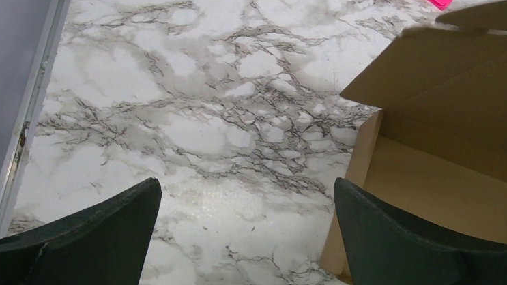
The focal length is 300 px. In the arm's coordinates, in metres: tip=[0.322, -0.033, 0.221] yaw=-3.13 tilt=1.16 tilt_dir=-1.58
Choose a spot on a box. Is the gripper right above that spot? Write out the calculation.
Box: pixel (450, 159)
Going straight down, the gripper lands at: (242, 212)
Gap right in the picture: about 0.252 m
Gap up in the picture: about 0.062 m
Picture right, in the arm's axes = (cos(yaw), sin(yaw)) = (cos(-3.13), sin(-3.13)) = (-1.000, -0.012)
Picture up, in the arm's axes = (-sin(yaw), cos(yaw)) = (0.012, -1.000)
Move = gap right * picture right + gap up * picture up = 0.252 * (-1.000, -0.012) + 0.062 * (0.012, -1.000) = (-0.251, -0.065) m
New position = tip + move = (0.322, -0.033) + (-0.251, -0.065) = (0.071, -0.098) m
Length of the move = sqrt((-0.251)^2 + (-0.065)^2) = 0.259 m
Lined up (within 0.02 m)? 0.259 >= 0.02, so no
